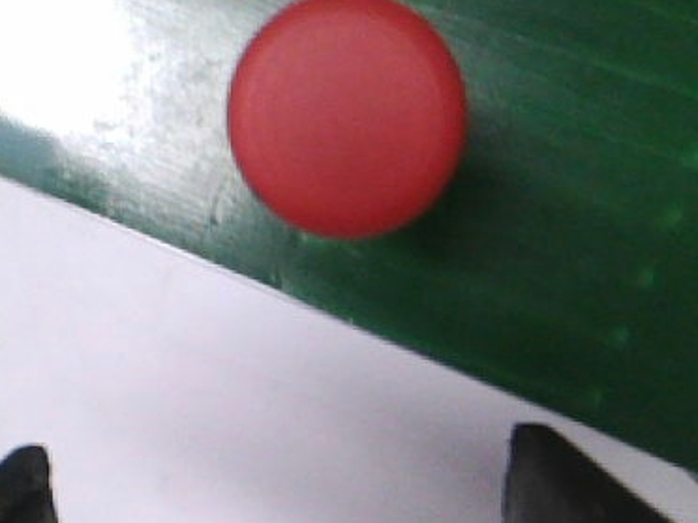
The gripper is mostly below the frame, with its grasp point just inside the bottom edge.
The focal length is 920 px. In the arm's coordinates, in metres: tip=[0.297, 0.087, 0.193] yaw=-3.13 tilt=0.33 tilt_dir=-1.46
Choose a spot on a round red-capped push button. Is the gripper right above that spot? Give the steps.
Round red-capped push button: at (346, 104)
Going straight down, the gripper lands at: (310, 339)
Gap right in the picture ≈ 0.007 m
Gap up in the picture ≈ 0.048 m
Picture right, in the arm's axes = (cos(yaw), sin(yaw)) = (cos(-3.13), sin(-3.13)) = (-1.000, -0.012)
Picture up, in the arm's axes = (-sin(yaw), cos(yaw)) = (0.012, -1.000)
Move = gap right * picture right + gap up * picture up = 0.007 * (-1.000, -0.012) + 0.048 * (0.012, -1.000) = (-0.006, -0.048) m
Target = tip + move = (0.297, 0.087) + (-0.006, -0.048) = (0.291, 0.039) m
Length of the move = sqrt((-0.006)^2 + (-0.048)^2) = 0.048 m
Lined up (within 0.02 m)? 0.048 >= 0.02, so no
